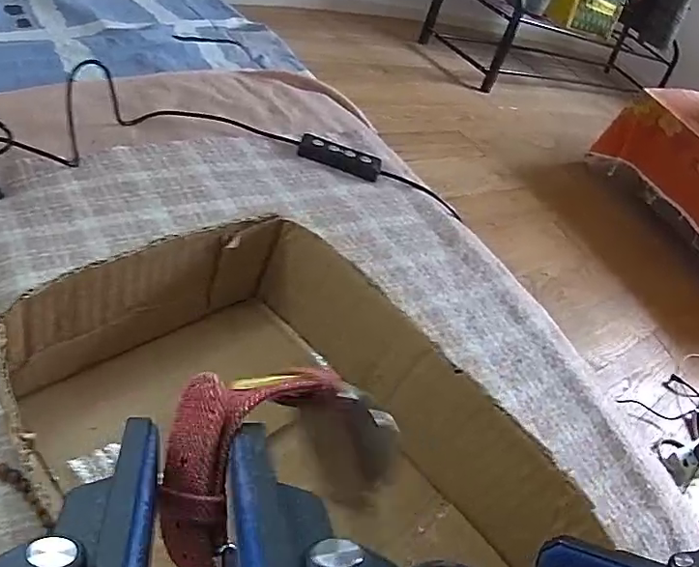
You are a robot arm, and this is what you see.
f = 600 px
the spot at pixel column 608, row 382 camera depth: 98 cm
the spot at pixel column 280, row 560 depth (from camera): 7 cm
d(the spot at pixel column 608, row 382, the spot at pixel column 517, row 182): 58 cm
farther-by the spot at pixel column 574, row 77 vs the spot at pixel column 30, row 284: 205 cm
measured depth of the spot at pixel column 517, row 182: 139 cm
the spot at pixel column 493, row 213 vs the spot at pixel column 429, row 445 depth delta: 94 cm
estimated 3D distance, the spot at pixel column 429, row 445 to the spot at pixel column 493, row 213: 100 cm
